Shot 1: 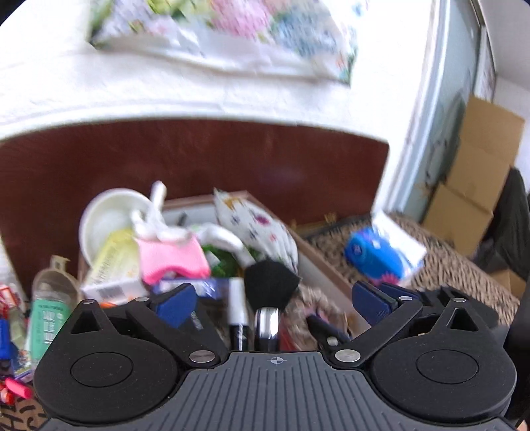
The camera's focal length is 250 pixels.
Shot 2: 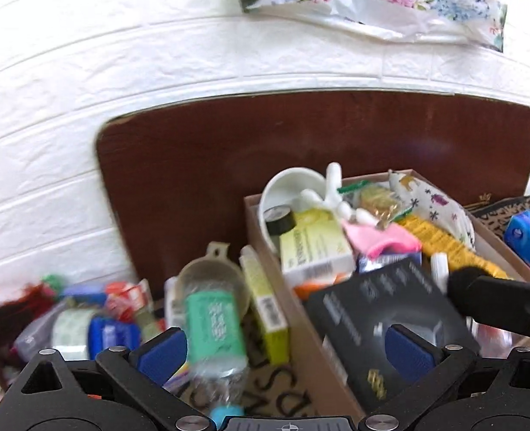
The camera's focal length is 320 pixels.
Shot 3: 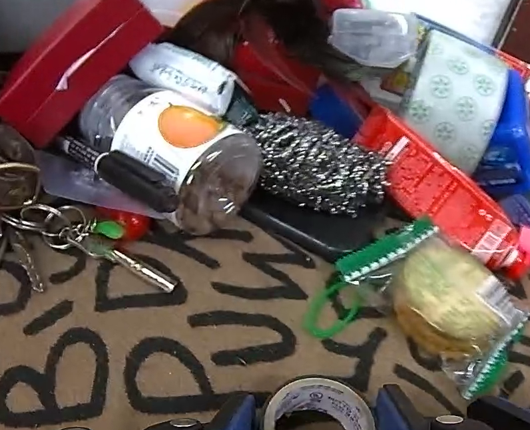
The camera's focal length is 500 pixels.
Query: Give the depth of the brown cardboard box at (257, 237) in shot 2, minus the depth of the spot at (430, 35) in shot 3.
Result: 11.1 centimetres.
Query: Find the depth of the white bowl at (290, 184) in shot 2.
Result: About 37.3 centimetres.
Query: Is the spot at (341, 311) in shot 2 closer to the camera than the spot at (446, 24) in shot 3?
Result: Yes.
